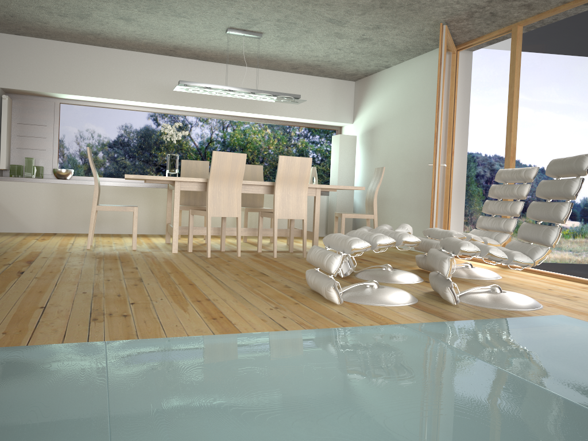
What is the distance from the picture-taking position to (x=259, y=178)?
6970 mm

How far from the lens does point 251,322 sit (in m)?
2.51

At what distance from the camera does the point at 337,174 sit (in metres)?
7.51

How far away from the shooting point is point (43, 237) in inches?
235

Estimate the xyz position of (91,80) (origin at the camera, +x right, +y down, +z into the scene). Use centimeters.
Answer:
(-263, -162, 663)

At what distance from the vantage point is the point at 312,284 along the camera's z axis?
3.27m

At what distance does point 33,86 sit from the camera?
639 centimetres

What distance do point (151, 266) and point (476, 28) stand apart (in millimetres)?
4016

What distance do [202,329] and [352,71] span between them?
5749 millimetres

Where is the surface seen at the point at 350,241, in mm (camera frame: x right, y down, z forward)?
(337, 216, 3033)

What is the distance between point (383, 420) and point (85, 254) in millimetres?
3863

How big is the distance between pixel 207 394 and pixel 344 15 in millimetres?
4350

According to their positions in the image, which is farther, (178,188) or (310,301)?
(178,188)

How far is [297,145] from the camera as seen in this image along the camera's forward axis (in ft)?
26.7

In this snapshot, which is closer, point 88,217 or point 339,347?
point 339,347

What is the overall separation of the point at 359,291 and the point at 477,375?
1.33 m

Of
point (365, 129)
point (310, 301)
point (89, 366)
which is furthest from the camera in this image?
point (365, 129)

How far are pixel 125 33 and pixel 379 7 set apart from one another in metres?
3.06

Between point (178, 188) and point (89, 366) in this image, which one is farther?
point (178, 188)

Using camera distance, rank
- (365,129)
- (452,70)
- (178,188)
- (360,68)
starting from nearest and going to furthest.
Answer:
(178,188) → (452,70) → (360,68) → (365,129)

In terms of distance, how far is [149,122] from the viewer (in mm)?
7318

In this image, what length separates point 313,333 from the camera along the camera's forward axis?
236cm

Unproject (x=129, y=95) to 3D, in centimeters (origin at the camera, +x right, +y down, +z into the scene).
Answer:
(-220, -146, 680)
